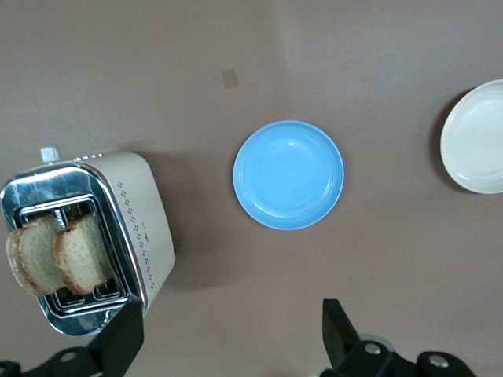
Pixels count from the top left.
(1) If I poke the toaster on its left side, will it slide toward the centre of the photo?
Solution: yes
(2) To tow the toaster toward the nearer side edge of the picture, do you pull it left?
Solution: yes
